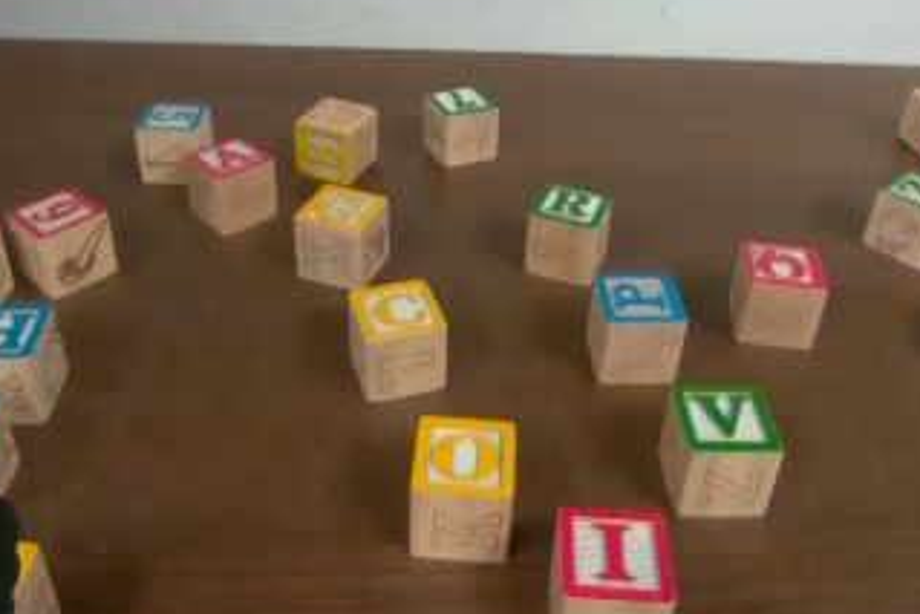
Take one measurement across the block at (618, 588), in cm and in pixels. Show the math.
True span ≈ 3.3 cm
Endpoints: (552, 588), (676, 588)
Span in pixels = 676 - 552 = 124 px
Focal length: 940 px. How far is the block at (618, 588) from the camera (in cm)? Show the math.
Depth = focal length * true span / span in pixels = 940 * 3.3 / 124 = 25.0 cm
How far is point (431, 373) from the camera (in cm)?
34.9
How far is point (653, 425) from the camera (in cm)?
34.3
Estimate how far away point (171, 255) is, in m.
0.418
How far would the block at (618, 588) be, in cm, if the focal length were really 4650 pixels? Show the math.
Depth = focal length * true span / span in pixels = 4650 * 3.3 / 124 = 123.8 cm
